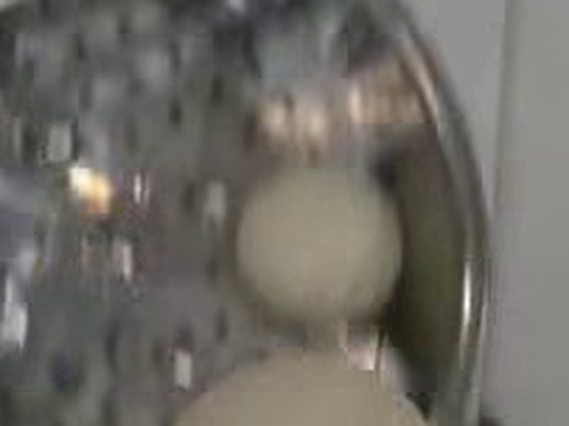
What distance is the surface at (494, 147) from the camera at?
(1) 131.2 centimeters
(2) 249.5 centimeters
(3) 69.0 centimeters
(3)
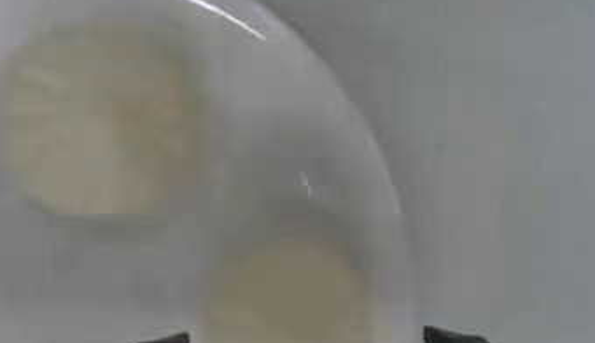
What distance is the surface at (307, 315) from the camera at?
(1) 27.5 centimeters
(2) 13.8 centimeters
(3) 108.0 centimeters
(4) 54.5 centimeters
(1)
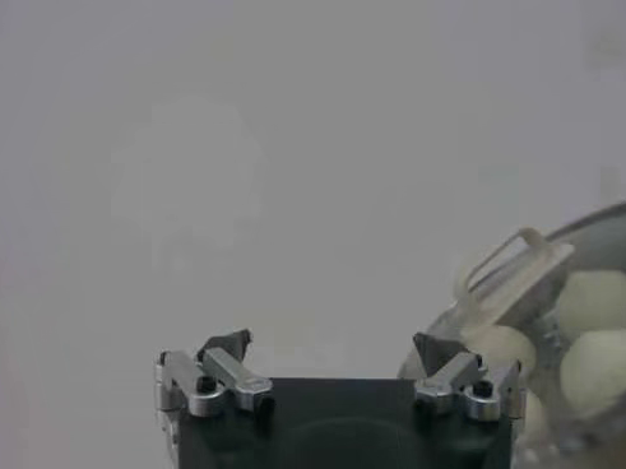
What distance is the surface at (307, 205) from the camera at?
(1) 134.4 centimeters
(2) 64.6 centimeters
(2)
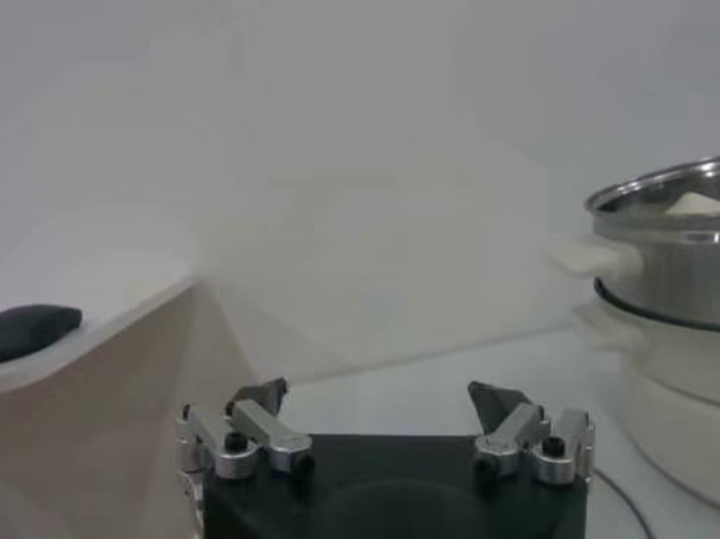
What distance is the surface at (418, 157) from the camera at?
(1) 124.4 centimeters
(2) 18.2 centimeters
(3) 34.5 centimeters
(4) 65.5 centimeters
(4)
